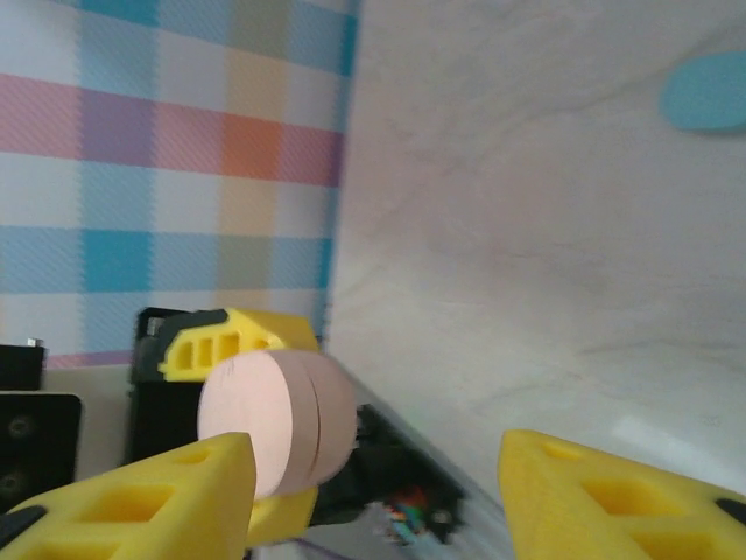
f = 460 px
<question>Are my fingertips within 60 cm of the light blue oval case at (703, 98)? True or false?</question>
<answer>True</answer>
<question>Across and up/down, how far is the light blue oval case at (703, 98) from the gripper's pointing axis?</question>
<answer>19.0 cm right and 5.2 cm up</answer>
